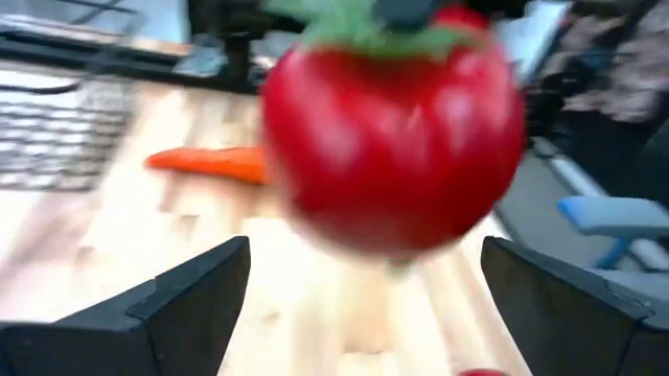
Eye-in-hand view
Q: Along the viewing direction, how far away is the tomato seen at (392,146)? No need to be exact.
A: about 8 cm
